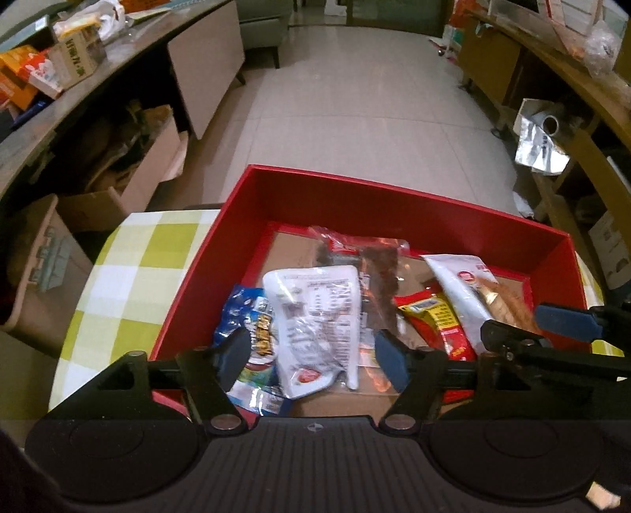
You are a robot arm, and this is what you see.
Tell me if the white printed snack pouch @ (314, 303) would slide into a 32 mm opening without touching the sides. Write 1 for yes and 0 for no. 0
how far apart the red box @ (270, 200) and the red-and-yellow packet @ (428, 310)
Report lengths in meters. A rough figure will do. 0.16 m.
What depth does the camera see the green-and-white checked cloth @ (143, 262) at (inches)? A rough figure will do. 10 in.
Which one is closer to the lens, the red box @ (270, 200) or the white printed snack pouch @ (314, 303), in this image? The white printed snack pouch.
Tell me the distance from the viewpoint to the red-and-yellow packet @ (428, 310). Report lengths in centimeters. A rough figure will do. 19 cm.
